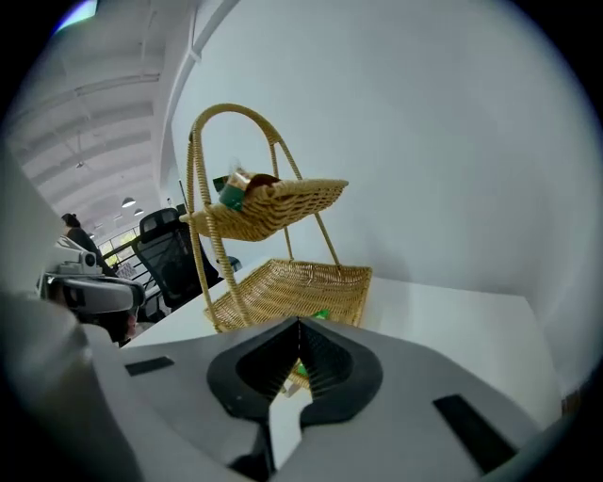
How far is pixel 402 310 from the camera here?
21.2 cm

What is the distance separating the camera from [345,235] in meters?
0.372

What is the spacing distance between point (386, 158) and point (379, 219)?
0.134m

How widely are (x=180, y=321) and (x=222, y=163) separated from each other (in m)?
0.689

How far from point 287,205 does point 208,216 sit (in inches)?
2.69

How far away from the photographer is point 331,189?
0.139 meters

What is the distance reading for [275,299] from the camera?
0.284m

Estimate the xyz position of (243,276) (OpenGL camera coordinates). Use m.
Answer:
(-0.186, -0.098, -0.437)

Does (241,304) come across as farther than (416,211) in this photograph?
No

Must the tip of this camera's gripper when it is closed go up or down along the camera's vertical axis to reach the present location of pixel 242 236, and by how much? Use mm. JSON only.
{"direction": "up", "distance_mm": 61}

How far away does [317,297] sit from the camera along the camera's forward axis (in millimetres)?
265

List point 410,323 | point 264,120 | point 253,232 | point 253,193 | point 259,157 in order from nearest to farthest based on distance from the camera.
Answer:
point 253,193 → point 253,232 → point 264,120 → point 410,323 → point 259,157

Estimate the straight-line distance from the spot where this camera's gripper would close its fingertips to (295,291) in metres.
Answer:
0.194

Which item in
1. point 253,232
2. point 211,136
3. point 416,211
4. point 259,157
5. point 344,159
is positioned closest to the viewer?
point 253,232

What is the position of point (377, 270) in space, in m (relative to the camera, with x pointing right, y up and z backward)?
(0.200, -0.065, -0.348)

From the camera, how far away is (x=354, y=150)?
0.891 ft

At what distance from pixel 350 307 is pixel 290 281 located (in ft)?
0.521

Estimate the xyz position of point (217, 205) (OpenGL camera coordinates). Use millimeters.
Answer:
(-63, 30, -96)

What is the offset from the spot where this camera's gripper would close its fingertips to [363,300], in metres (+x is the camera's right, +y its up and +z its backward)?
(0.094, -0.024, -0.079)

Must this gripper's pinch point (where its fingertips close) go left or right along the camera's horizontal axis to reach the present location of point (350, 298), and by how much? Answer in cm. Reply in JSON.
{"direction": "right", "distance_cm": 9.2}

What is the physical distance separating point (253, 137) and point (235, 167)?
17.7 cm

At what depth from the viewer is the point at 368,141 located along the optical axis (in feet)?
0.807

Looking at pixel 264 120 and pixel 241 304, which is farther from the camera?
pixel 264 120

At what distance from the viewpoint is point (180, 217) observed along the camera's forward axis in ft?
0.543

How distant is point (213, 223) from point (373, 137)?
331mm

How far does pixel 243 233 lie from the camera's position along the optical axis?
108 millimetres

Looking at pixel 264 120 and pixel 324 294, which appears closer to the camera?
pixel 264 120
